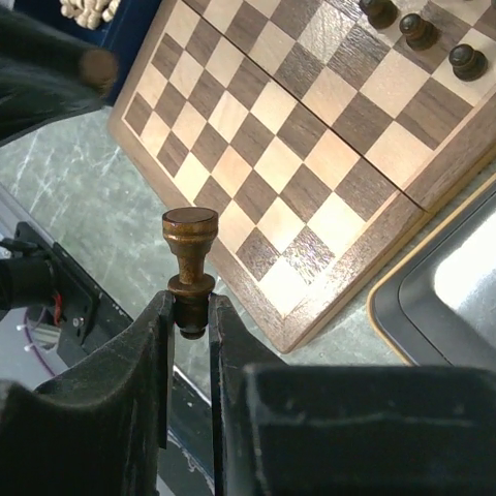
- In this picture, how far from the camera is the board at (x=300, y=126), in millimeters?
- About 309 millimeters
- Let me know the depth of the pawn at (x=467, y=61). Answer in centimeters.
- About 22.0 centimeters
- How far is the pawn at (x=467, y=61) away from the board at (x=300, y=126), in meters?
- About 0.111 meters
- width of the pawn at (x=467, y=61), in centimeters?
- About 1.8 centimeters
